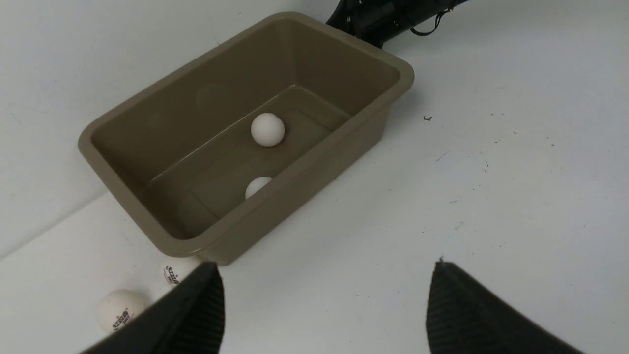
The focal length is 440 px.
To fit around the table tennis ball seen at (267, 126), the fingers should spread 40 mm.
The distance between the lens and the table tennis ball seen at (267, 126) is 525 mm.
